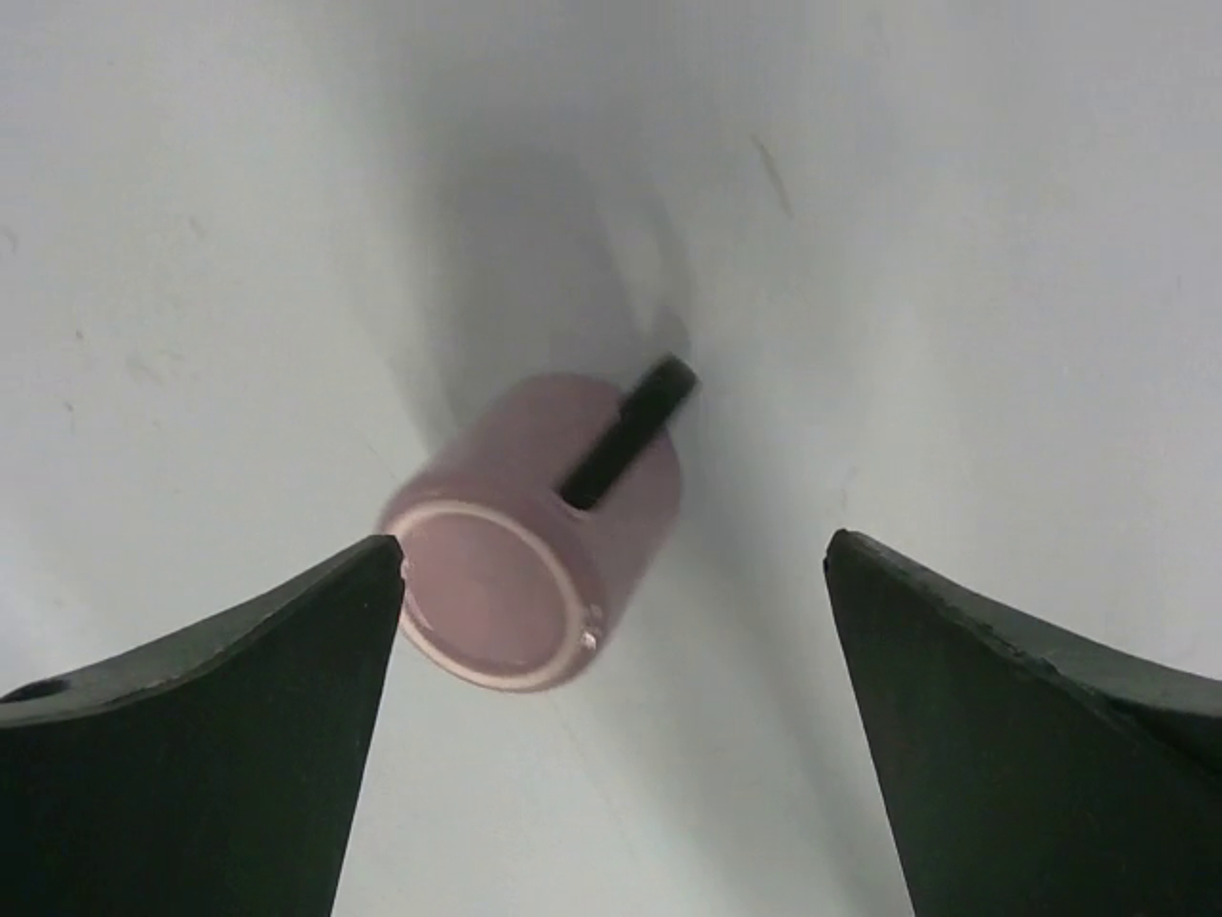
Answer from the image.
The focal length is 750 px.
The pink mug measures 0.078 m across.
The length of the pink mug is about 0.116 m.
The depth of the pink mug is 0.217 m.
